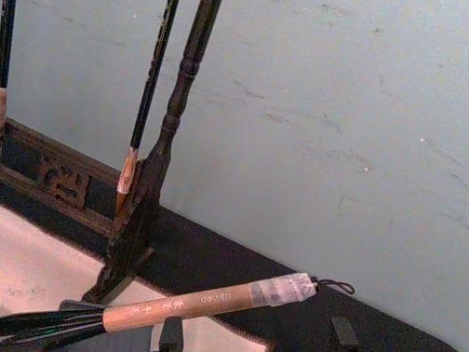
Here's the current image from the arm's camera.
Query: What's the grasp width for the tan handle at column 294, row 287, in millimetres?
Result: The tan handle at column 294, row 287 measures 13 millimetres across.
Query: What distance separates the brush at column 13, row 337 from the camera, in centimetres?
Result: The brush at column 13, row 337 appears at a camera distance of 19.7 centimetres.
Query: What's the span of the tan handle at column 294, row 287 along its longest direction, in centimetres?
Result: At its longest, the tan handle at column 294, row 287 measures roughly 11.3 centimetres.
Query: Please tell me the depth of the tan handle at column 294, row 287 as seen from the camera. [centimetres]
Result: The distance between the lens and the tan handle at column 294, row 287 is 18.9 centimetres.
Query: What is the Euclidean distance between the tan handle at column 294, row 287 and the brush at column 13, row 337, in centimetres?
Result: The actual distance between the tan handle at column 294, row 287 and the brush at column 13, row 337 is close to 15.4 centimetres.
